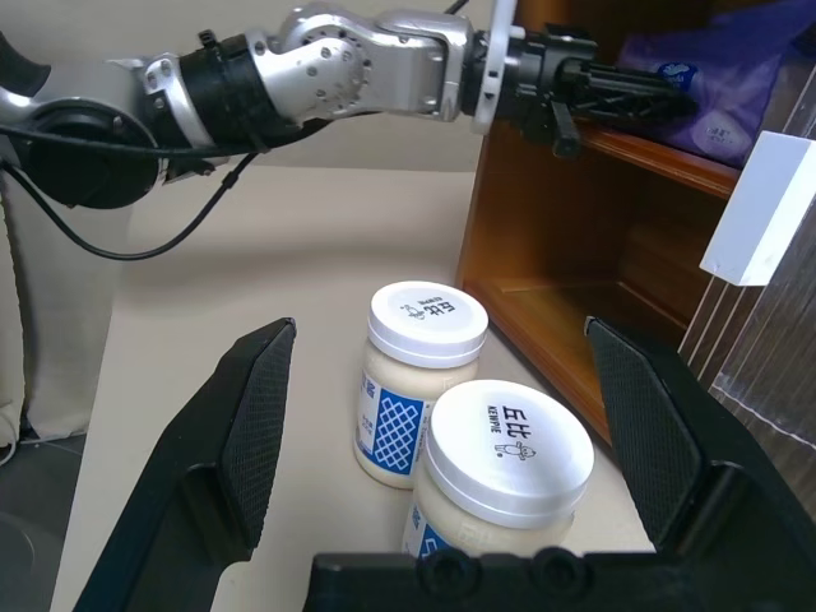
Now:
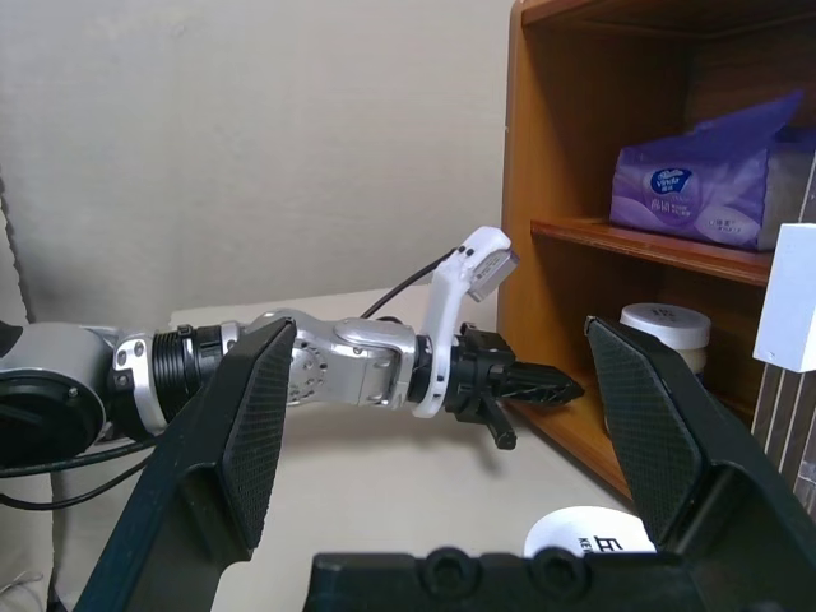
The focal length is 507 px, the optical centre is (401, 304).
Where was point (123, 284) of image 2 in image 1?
hidden
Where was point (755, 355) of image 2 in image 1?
[702, 265]
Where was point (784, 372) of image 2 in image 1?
[727, 286]
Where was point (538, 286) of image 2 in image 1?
[517, 179]
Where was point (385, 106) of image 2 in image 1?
out of view
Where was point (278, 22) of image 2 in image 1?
out of view
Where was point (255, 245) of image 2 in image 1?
hidden
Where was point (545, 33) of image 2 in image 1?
out of view
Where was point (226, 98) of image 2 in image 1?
out of view
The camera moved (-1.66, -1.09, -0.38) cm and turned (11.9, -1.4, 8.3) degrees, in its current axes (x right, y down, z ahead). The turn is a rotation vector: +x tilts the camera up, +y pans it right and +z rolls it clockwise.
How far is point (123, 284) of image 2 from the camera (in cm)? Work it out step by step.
Same point in image 1: hidden, so can't triangulate
Depth by eye ≈ 75.7 cm
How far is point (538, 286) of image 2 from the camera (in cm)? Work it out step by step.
Same point in image 1: (517, 179)
Lens distortion: small
Corrected for the turn = (517, 179) rotated by (-11.9, 1.4, -8.3) degrees = (515, 270)
Parallax in x = 515 - 538 = -23 px
Pixels from centre = 515 - 401 = 114 px
Depth = (focal length · move right - pixels from centre · move ahead) / parallax = (507 · (-1.66) - 114 · (-0.38)) / (-23) = (-841.62 - (-43.32)) / (-23) = -798.3 / (-23) = 34.7 cm
